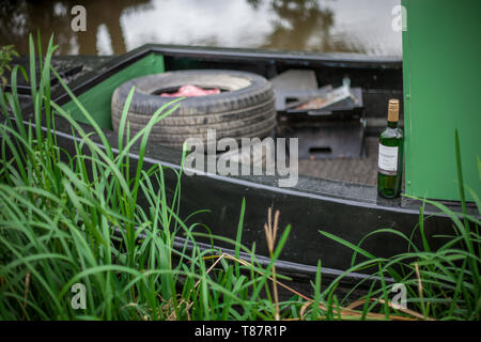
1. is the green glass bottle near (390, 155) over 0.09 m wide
no
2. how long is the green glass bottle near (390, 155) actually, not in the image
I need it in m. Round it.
around 0.3 m
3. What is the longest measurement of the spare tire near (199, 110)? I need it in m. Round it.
around 0.6 m
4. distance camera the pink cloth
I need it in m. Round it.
around 3.2 m
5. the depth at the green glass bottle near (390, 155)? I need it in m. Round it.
around 2.3 m
